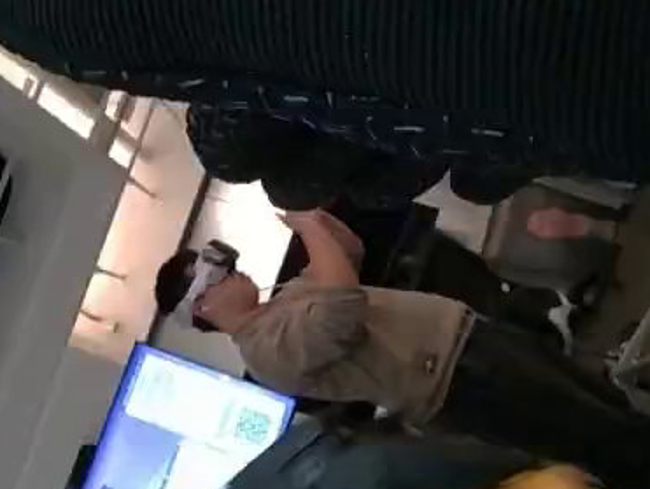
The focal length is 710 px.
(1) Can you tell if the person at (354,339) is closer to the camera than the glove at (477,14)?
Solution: No
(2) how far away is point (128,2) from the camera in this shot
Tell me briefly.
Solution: 7.6 centimeters.
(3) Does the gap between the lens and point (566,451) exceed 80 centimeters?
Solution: Yes
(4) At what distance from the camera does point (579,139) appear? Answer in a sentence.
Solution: That's 6.8 centimeters.
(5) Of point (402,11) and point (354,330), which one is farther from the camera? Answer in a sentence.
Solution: Point (354,330), it's more distant.
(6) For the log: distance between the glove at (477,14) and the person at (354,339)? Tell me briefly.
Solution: Close to 123.4 centimeters.
